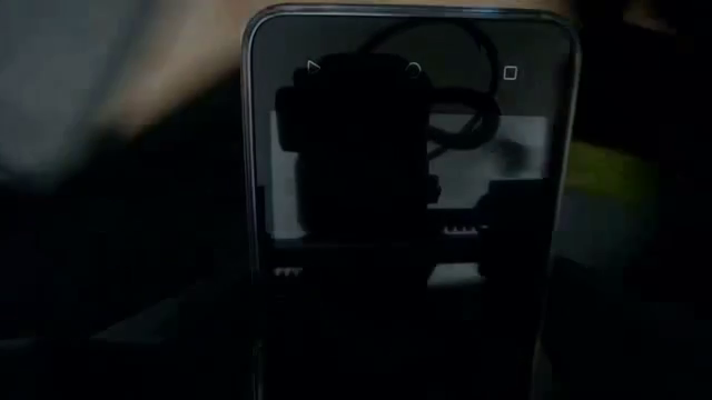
fingertips → the phone near 412,222: 27 mm
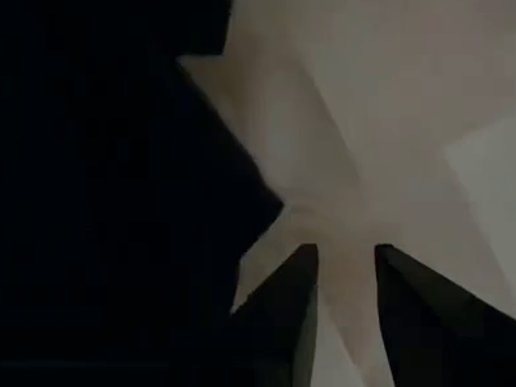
fingertips → the backpack near 33,186: 126 mm
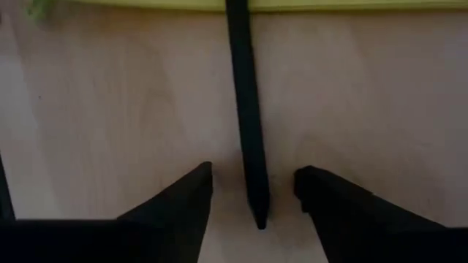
fingertips → the black pen near 247,109: 30 mm
